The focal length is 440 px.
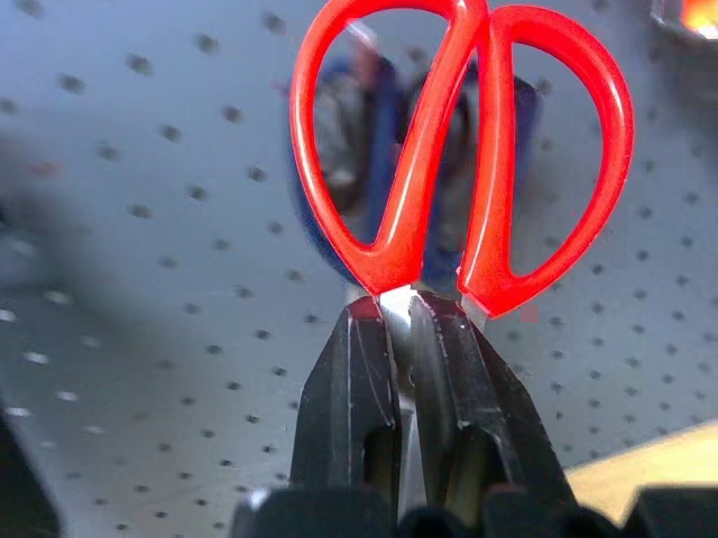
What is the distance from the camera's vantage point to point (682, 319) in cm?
24.8

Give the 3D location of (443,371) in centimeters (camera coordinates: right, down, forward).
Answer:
(1.4, 1.6, 7.2)

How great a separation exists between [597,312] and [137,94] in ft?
0.77

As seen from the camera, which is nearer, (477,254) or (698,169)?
(477,254)

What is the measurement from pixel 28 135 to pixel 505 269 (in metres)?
0.17

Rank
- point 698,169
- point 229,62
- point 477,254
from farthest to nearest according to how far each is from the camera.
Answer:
point 698,169 > point 229,62 > point 477,254

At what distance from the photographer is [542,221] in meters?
0.20

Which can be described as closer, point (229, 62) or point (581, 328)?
point (229, 62)

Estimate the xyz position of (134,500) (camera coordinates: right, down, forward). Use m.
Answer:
(-0.131, 0.134, 0.255)

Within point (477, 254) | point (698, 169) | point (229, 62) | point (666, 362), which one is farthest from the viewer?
point (666, 362)

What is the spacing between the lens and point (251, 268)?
0.20 meters

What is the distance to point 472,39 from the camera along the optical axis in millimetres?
99

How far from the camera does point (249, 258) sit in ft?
0.63

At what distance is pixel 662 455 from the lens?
0.28m

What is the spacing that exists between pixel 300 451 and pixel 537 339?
199 millimetres

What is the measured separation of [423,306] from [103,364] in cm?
18.3

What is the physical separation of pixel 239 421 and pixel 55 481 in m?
0.11

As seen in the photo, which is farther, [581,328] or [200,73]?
[581,328]

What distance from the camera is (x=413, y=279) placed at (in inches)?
3.82

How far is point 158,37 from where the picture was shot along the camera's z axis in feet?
0.49

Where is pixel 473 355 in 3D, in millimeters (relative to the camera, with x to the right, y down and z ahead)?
(20, 15, 76)

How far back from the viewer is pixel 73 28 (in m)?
0.15

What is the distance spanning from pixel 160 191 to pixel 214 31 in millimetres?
63
